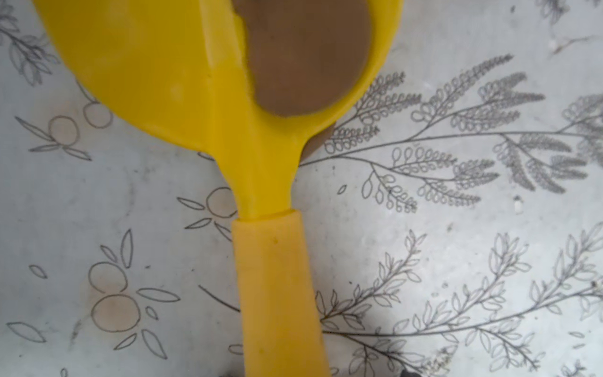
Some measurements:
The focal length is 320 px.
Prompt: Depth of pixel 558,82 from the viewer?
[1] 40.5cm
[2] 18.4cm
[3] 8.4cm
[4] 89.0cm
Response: [3]

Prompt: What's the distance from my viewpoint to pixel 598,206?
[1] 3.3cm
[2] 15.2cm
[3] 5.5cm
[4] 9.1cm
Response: [4]

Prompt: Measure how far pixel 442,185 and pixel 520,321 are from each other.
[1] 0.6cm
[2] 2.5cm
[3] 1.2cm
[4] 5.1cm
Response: [4]

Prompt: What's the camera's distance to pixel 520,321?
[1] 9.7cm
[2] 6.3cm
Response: [1]

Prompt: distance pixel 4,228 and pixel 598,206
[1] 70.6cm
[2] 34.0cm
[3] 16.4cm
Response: [3]

